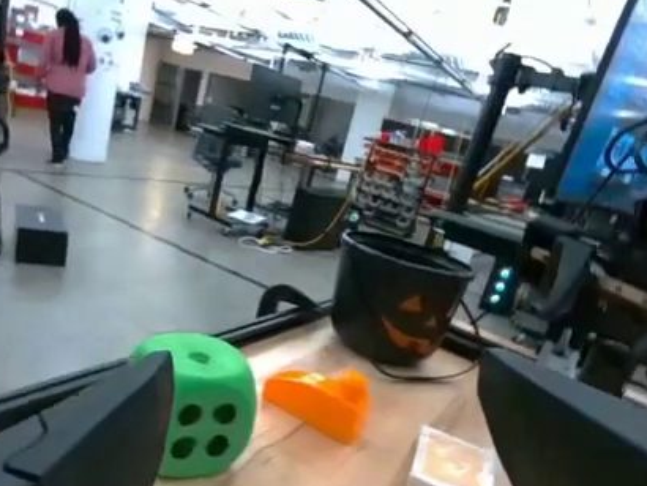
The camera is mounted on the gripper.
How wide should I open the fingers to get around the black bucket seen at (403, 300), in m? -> I'd say 0.147 m.
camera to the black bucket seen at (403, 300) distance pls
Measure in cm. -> 59.1 cm.
